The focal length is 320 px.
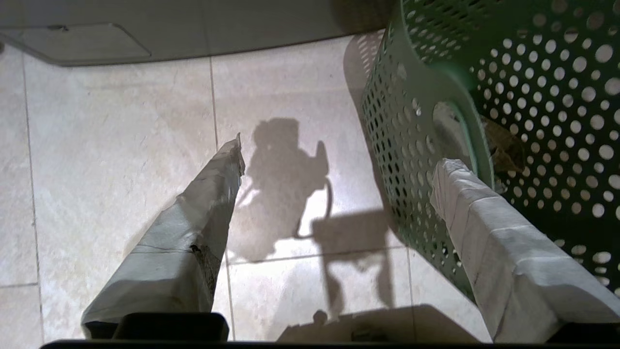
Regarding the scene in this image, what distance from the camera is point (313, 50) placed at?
61.7 cm

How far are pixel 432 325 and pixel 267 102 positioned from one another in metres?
0.537

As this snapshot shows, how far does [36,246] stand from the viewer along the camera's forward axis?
560 mm

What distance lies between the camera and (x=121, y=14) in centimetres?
42.5

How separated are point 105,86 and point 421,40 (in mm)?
570

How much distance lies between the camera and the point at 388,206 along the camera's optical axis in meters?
0.608

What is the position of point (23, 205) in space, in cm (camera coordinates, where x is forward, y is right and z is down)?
(56.2, -51.7, 5.6)

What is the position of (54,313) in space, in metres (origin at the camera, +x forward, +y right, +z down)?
(0.556, -0.458, 0.249)

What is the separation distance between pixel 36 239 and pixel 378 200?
0.632 meters

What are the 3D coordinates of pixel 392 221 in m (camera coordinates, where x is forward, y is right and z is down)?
(0.606, 0.159, 0.089)

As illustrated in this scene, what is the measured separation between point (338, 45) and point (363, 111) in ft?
0.462

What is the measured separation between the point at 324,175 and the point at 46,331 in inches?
22.55

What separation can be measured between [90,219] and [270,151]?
1.145 feet

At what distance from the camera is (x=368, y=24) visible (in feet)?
1.890

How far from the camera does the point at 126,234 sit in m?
0.572

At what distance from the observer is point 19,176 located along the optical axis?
0.564m

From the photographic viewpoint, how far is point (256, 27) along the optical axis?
0.514 metres

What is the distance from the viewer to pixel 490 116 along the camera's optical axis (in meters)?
0.533
